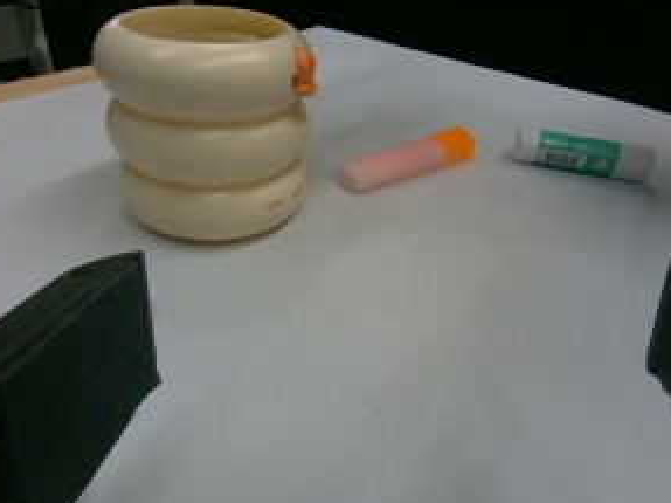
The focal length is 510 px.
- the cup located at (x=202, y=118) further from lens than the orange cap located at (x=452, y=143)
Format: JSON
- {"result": false}
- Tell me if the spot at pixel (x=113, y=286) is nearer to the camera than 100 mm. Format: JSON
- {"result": true}
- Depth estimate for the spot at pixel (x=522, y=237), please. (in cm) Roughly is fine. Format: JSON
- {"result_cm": 30}
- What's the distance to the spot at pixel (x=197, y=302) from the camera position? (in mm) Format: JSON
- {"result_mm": 231}
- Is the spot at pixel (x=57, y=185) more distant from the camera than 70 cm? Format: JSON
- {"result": false}
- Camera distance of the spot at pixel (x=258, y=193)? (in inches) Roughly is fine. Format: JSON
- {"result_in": 10}
